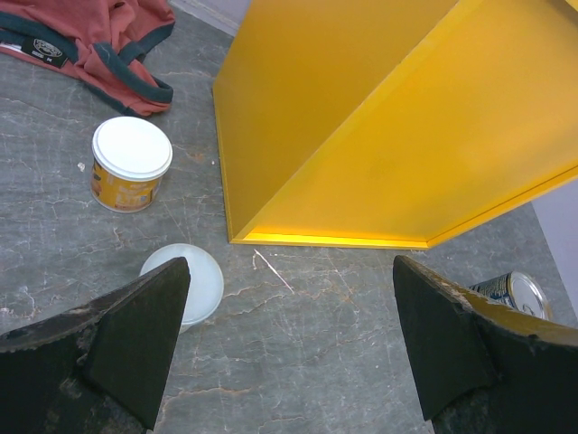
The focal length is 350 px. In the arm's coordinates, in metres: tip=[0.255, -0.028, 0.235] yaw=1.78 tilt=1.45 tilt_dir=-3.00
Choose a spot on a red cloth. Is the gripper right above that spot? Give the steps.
Red cloth: at (93, 29)
Going straight down, the gripper lands at: (168, 353)
Offset right in the image: about -0.148 m
Offset up in the image: about 0.305 m
Image right, in the arm's axes = (cos(yaw), sin(yaw)) = (cos(1.78), sin(1.78)) = (-0.208, 0.978)
Image up, in the arm's axes = (-sin(yaw), cos(yaw)) = (-0.978, -0.208)
Move = offset right * image right + offset up * image up = -0.148 * (-0.208, 0.978) + 0.305 * (-0.978, -0.208) = (-0.268, -0.208) m
Target = tip + move = (0.255, -0.028) + (-0.268, -0.208) = (-0.013, -0.236) m
Length of the move = sqrt((-0.268)^2 + (-0.208)^2) = 0.339 m
Lined up (within 0.02 m)? 0.339 >= 0.02, so no
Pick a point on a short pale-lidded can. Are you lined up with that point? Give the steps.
Short pale-lidded can: at (515, 289)
Going straight down, the gripper lands at: (168, 353)
Offset right in the image: about 0.406 m
Offset up in the image: about 0.097 m
Image right, in the arm's axes = (cos(yaw), sin(yaw)) = (cos(1.78), sin(1.78)) = (-0.208, 0.978)
Image up, in the arm's axes = (-sin(yaw), cos(yaw)) = (-0.978, -0.208)
Move = offset right * image right + offset up * image up = 0.406 * (-0.208, 0.978) + 0.097 * (-0.978, -0.208) = (-0.179, 0.377) m
Target = tip + move = (0.255, -0.028) + (-0.179, 0.377) = (0.076, 0.349) m
Length of the move = sqrt((-0.179)^2 + 0.377^2) = 0.417 m
Lined up (within 0.02 m)? 0.417 >= 0.02, so no
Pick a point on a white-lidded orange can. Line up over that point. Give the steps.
White-lidded orange can: at (131, 148)
Going straight down, the gripper lands at: (168, 353)
Offset right in the image: about -0.076 m
Offset up in the image: about 0.152 m
Image right, in the arm's axes = (cos(yaw), sin(yaw)) = (cos(1.78), sin(1.78)) = (-0.208, 0.978)
Image up, in the arm's axes = (-sin(yaw), cos(yaw)) = (-0.978, -0.208)
Move = offset right * image right + offset up * image up = -0.076 * (-0.208, 0.978) + 0.152 * (-0.978, -0.208) = (-0.133, -0.106) m
Target = tip + move = (0.255, -0.028) + (-0.133, -0.106) = (0.122, -0.134) m
Length of the move = sqrt((-0.133)^2 + (-0.106)^2) = 0.170 m
Lined up already (within 0.02 m)? 0.170 >= 0.02, so no
